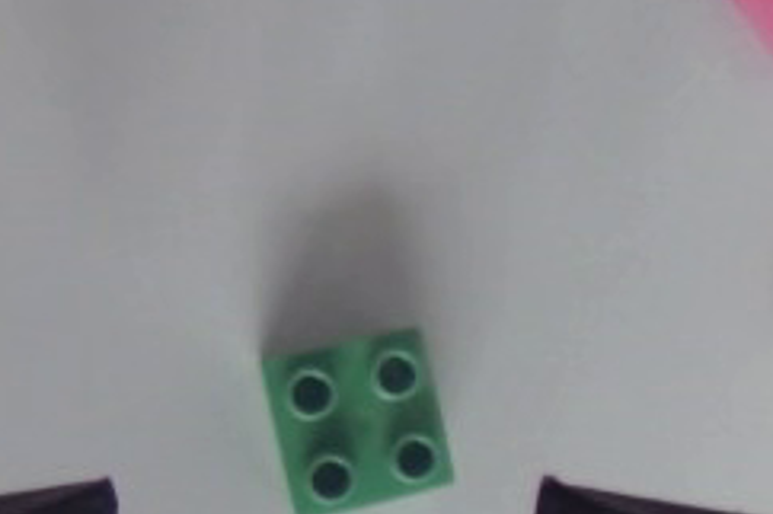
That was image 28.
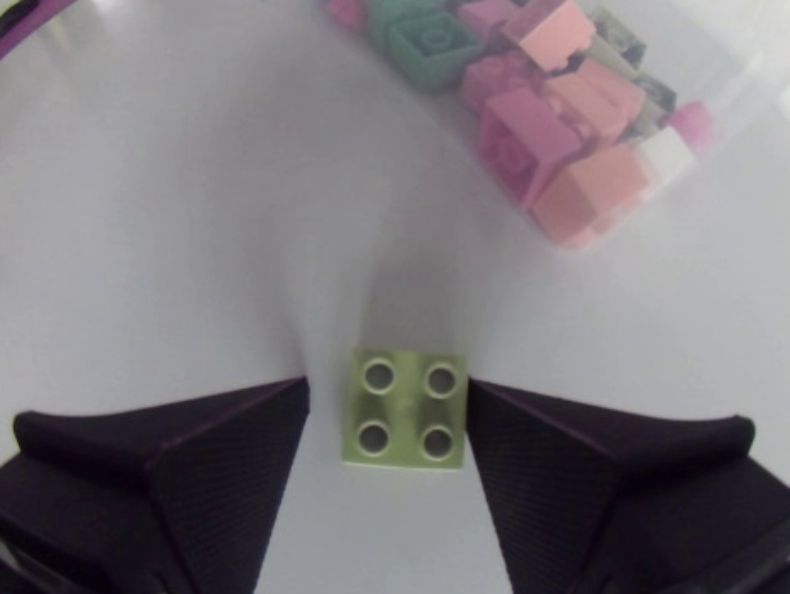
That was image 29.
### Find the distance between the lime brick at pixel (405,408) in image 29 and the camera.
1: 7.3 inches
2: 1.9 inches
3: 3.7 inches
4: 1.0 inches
3

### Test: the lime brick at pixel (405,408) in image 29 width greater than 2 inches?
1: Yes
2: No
2

